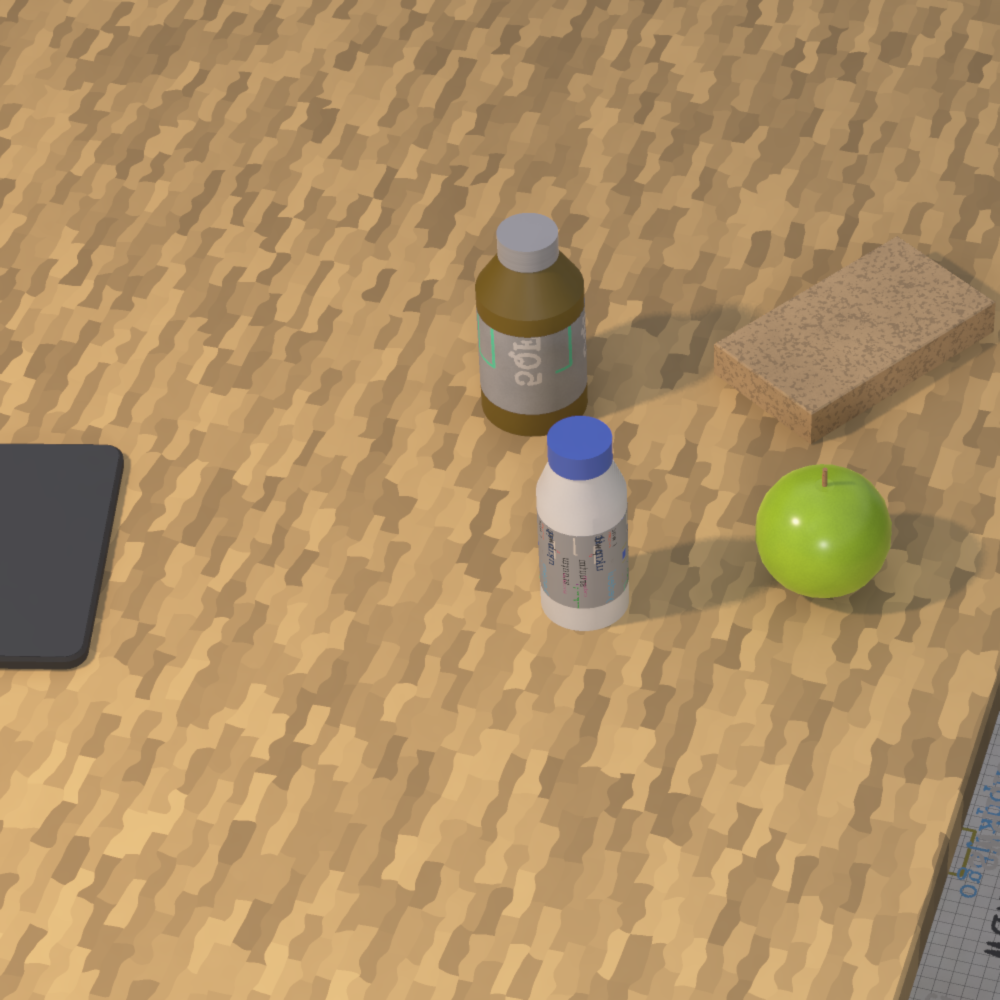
What's the depth to the surface at (x=883, y=314)? -> 1.94 meters
What's the depth to the box seen at (x=853, y=339)? -> 1.92 meters
What's the depth to the surface at (x=787, y=312)? -> 1.94 meters
What's the depth to the surface at (x=592, y=467)? -> 1.75 meters
